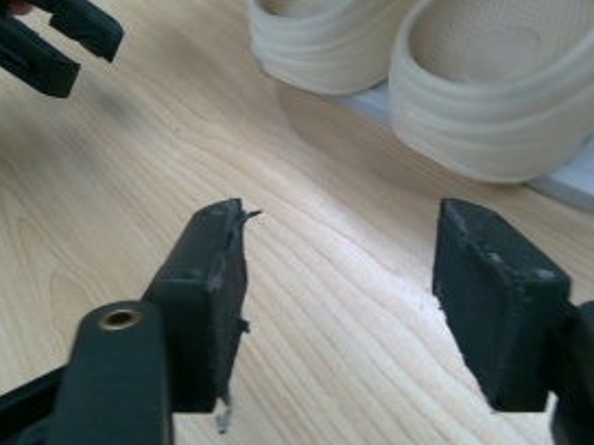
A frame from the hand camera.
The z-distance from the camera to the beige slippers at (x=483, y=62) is 0.206 metres.
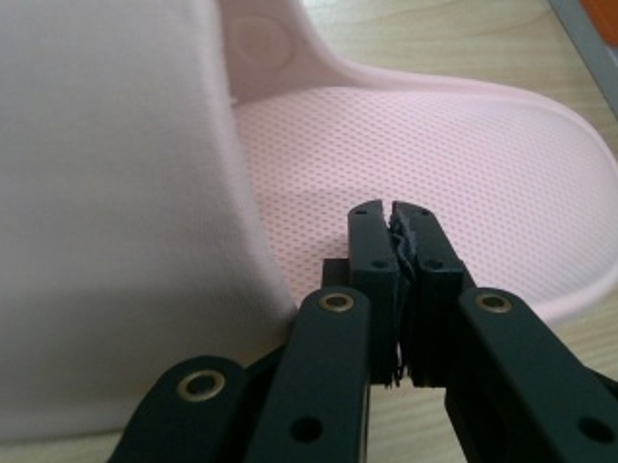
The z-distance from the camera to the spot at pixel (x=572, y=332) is 0.145 metres.
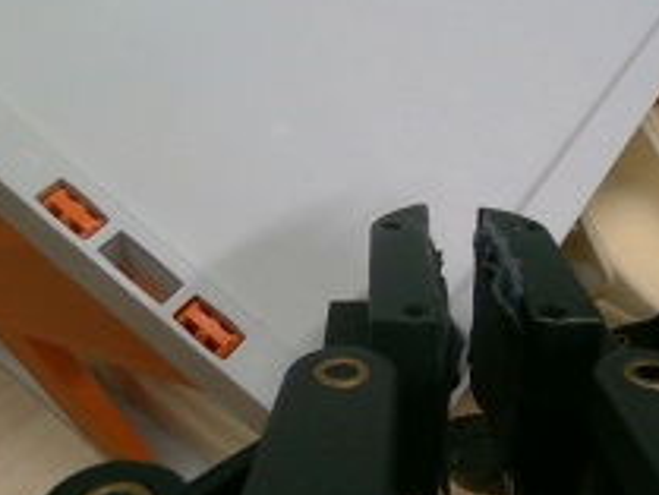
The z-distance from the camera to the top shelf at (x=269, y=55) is 0.127 metres.
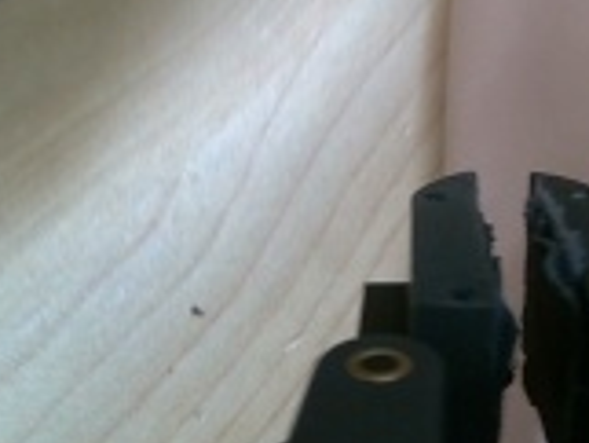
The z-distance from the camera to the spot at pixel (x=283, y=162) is 0.151 metres.
